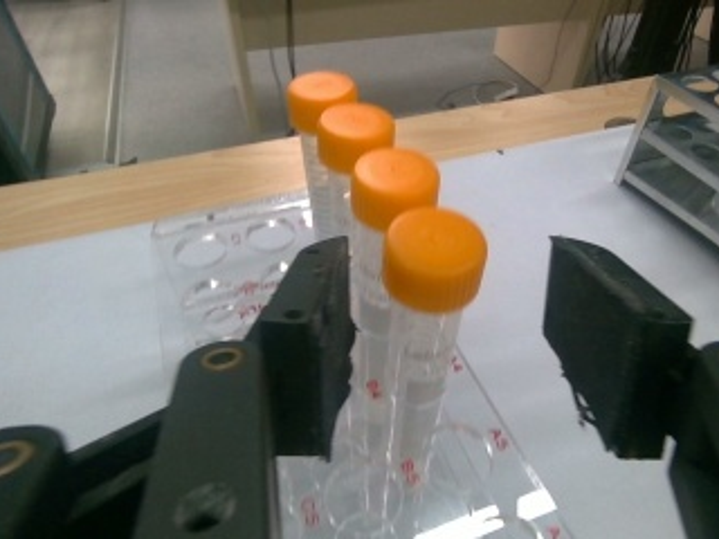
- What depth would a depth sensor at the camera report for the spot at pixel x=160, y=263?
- 16.6cm
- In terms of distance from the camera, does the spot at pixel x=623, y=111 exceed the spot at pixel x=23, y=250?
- yep
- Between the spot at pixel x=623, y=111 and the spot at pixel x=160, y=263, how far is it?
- 42.4cm
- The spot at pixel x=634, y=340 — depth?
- 7.1cm
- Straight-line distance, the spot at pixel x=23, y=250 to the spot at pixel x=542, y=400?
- 27.7cm
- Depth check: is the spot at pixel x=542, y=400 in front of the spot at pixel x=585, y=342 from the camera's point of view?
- nope
